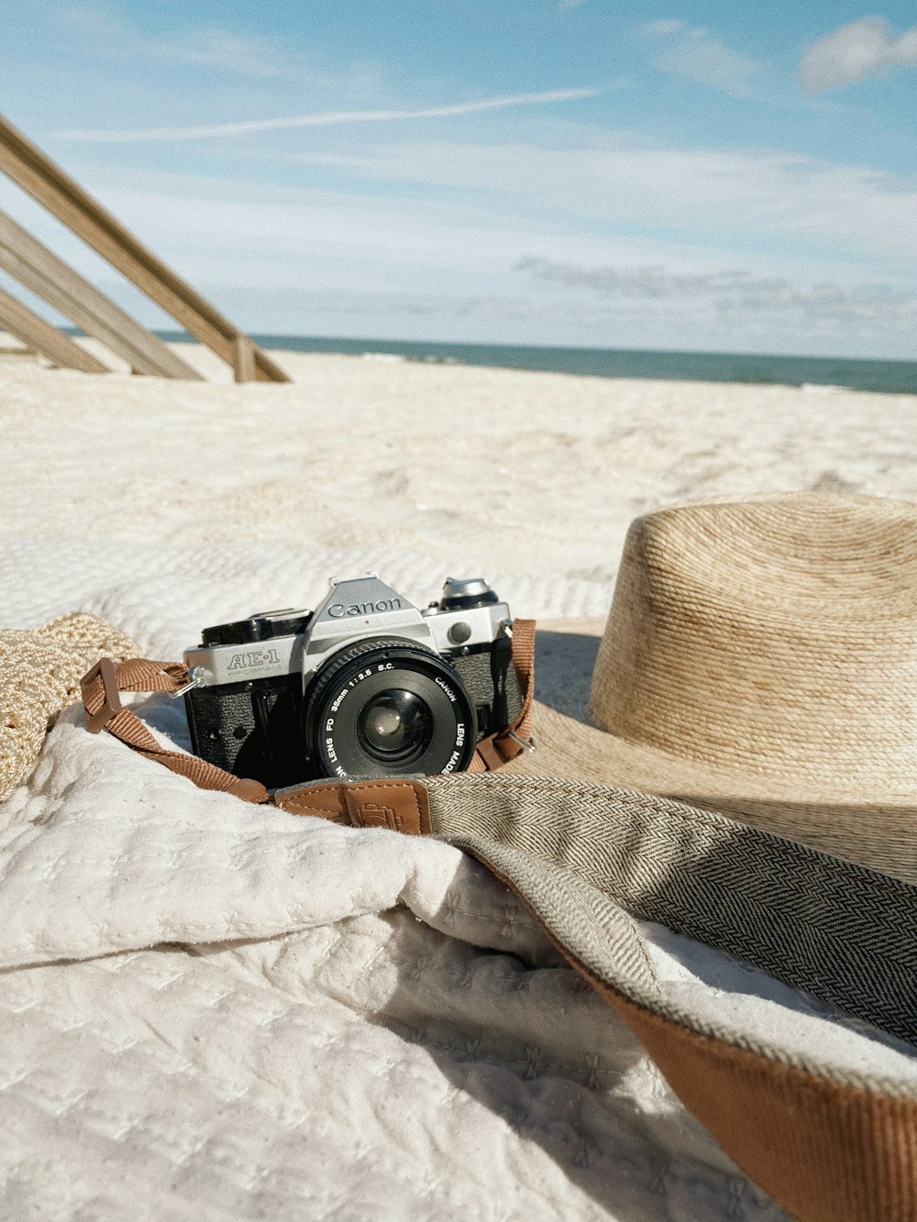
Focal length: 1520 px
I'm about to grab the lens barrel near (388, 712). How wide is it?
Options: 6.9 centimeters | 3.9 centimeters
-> 6.9 centimeters
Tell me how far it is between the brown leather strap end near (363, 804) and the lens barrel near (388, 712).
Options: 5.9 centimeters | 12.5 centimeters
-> 5.9 centimeters
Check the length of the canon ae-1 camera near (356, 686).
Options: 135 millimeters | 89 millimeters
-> 135 millimeters
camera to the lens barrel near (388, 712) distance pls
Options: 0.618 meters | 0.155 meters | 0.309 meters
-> 0.618 meters
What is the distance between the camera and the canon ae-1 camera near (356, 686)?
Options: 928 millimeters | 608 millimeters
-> 608 millimeters
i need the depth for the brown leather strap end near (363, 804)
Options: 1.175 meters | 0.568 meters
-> 0.568 meters
